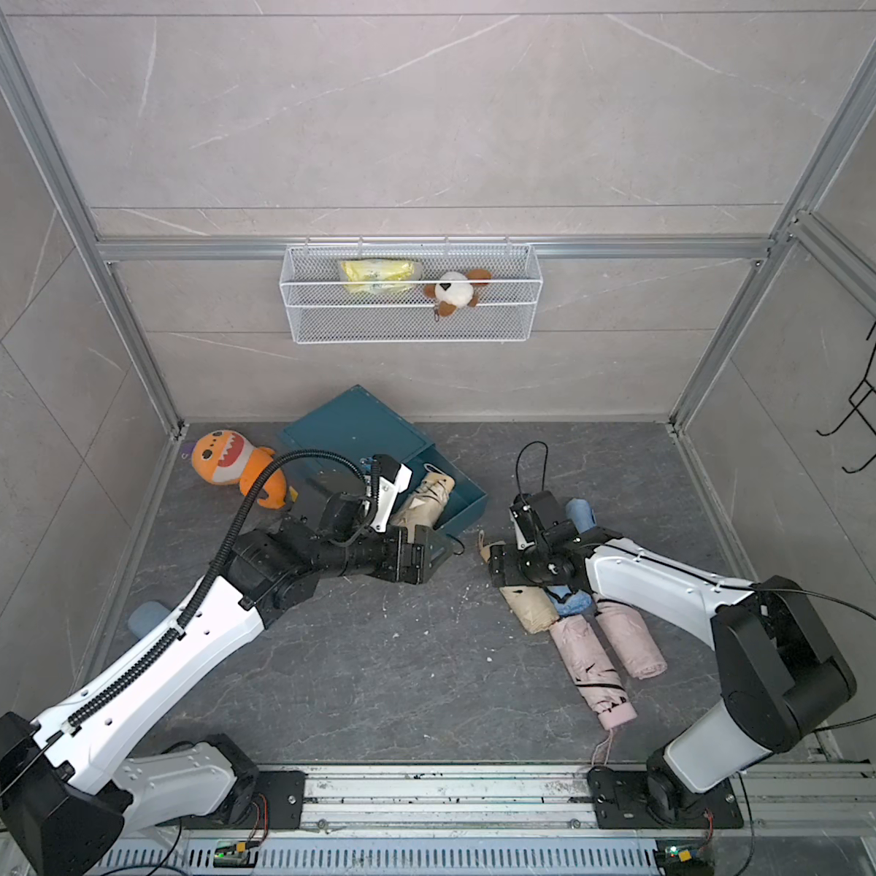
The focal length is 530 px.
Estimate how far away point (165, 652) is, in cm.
44.3
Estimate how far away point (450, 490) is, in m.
0.892
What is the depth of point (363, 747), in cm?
80.0
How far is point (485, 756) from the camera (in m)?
0.793
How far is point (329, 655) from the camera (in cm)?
89.2
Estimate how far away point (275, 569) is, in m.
0.496
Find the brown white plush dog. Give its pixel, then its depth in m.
(454, 290), 0.870 m
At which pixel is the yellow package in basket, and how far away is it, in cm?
(359, 274), 85.4 cm
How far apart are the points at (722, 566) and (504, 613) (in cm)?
43.2
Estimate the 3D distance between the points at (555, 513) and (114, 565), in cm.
86.2
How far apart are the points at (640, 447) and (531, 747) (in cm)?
69.2
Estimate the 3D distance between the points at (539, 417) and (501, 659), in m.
0.604
